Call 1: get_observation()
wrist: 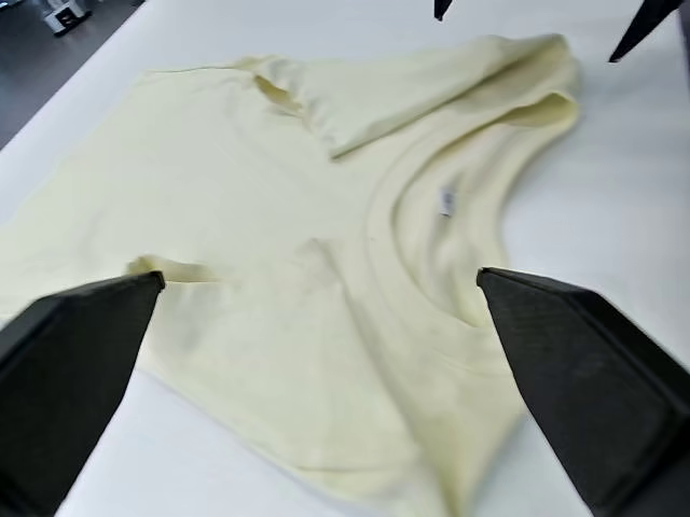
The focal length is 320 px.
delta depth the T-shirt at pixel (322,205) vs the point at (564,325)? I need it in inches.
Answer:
Roughly 7.2 inches farther from the camera.
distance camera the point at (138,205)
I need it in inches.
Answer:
I'd estimate 12.0 inches.
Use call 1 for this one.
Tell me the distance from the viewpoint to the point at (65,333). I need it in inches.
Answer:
Depth: 2.5 inches.
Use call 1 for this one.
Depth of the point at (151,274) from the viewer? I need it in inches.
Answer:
The depth is 3.8 inches.
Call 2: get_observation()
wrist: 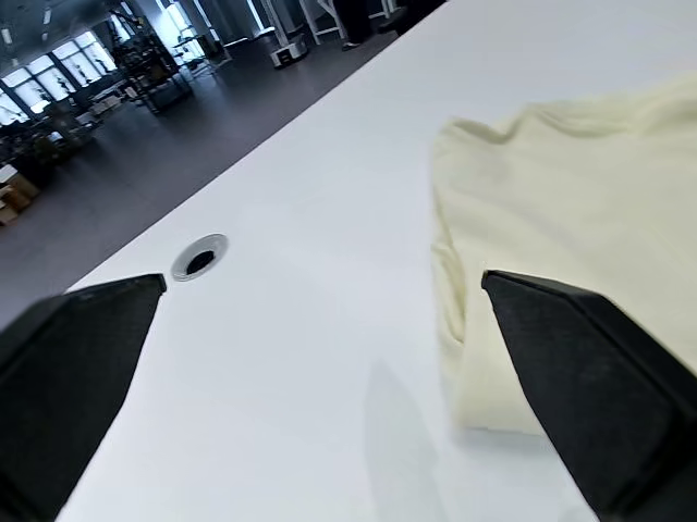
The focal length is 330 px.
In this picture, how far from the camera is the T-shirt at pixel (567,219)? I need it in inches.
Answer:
7.7 inches or so.
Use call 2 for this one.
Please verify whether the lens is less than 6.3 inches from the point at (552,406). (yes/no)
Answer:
yes
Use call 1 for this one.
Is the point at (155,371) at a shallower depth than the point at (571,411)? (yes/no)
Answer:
no
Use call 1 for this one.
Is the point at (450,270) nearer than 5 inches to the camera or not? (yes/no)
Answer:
no
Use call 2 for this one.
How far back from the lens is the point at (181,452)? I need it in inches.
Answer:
Around 7.4 inches.
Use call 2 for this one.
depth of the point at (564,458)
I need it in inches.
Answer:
2.7 inches from the camera.
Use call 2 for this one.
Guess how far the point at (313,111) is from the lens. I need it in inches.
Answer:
Maybe 18.9 inches.
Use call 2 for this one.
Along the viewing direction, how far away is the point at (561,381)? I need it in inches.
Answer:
About 2.6 inches from the camera.
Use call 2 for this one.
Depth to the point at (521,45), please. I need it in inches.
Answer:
Close to 14.9 inches.
